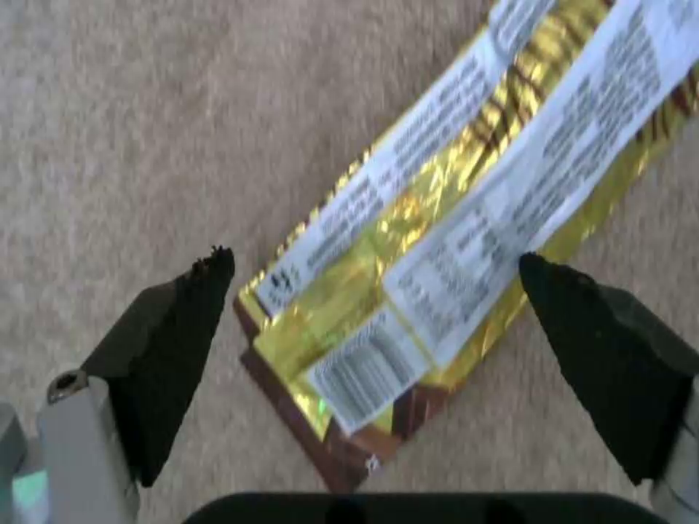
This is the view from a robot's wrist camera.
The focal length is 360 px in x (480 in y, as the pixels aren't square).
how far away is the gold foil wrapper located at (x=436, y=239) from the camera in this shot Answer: Around 13.4 centimetres.
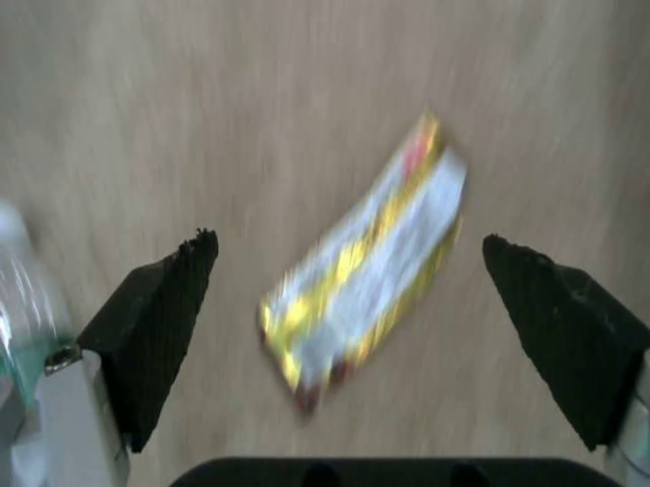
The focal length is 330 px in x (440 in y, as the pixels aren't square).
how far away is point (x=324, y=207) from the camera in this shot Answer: Around 28.2 centimetres.
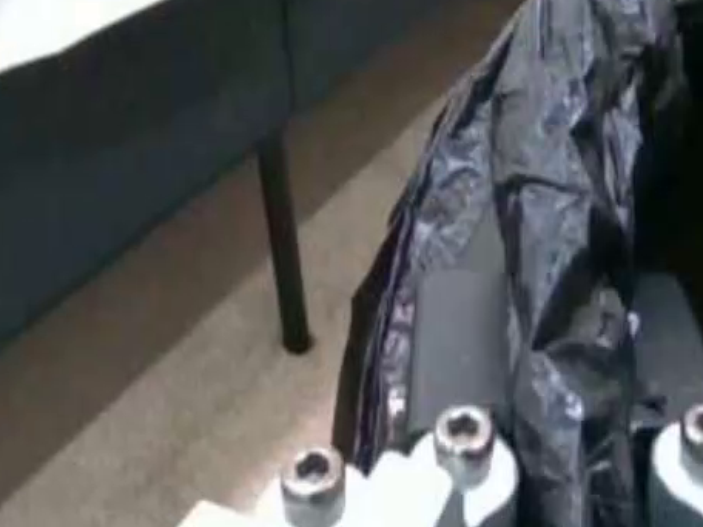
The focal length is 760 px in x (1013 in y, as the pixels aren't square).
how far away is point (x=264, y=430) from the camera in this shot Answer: Around 66.9 centimetres.
